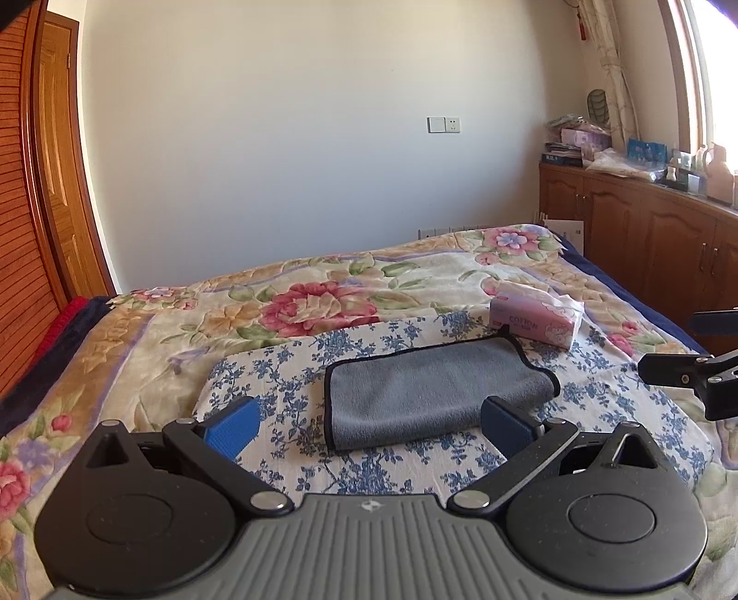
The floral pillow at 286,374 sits 53.7 centimetres from the camera.
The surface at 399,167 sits 163.5 centimetres from the camera.
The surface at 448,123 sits 155.2 centimetres from the camera.
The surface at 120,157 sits 131.2 centimetres from the camera.
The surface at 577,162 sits 142.0 centimetres from the camera.
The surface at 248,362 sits 57.8 centimetres from the camera.
